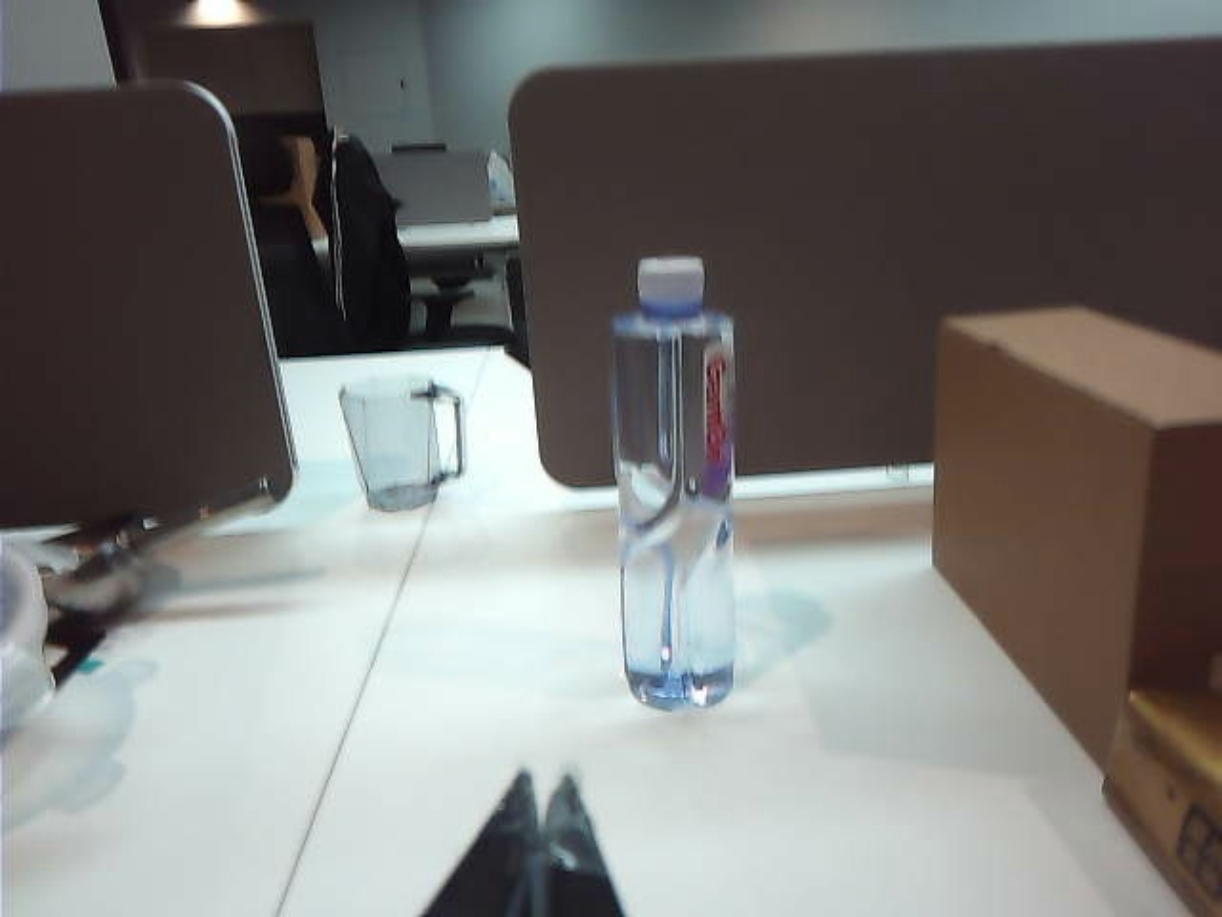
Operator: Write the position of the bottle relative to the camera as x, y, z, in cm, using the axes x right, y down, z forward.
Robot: [2.2, -5.2, 41.1]
